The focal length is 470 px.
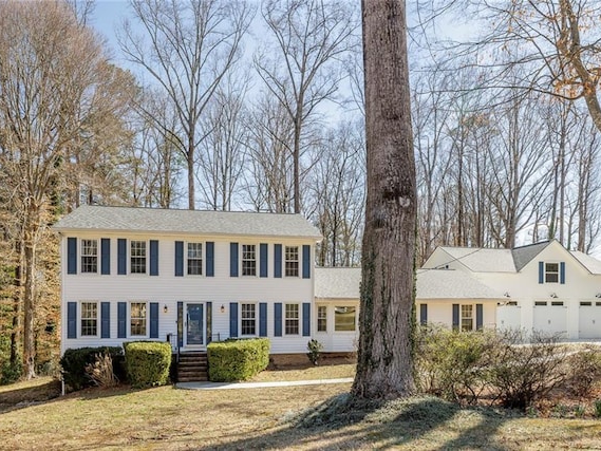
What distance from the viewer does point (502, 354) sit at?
728 centimetres

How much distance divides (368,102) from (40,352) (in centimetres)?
1885

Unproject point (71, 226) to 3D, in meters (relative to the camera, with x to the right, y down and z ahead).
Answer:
(-7.69, 0.04, 15.72)

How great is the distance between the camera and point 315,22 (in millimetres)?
23438

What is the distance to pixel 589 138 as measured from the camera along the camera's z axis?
29957 millimetres

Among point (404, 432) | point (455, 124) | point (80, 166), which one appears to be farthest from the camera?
point (455, 124)

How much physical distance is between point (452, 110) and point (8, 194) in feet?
52.4

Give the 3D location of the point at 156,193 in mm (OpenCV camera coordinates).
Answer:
(-8198, -1809, 26757)

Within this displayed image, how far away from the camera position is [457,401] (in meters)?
6.63

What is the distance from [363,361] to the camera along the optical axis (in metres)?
6.18

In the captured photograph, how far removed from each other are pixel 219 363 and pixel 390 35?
1151 centimetres

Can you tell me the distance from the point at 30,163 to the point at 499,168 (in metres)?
26.4

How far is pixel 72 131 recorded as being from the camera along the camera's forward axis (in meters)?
17.0

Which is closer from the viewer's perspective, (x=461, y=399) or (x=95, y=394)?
(x=461, y=399)

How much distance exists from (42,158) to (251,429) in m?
15.2

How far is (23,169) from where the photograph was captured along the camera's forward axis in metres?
17.0

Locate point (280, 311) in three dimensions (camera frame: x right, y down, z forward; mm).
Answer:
(-747, 3194, 17499)

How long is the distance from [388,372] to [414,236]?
5.96ft

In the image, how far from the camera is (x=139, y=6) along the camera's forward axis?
23570mm

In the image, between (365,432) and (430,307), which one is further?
(430,307)

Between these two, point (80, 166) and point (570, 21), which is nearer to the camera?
point (570, 21)

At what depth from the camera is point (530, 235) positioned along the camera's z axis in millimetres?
32735

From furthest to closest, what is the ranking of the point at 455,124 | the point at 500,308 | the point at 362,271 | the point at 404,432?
the point at 455,124
the point at 500,308
the point at 362,271
the point at 404,432
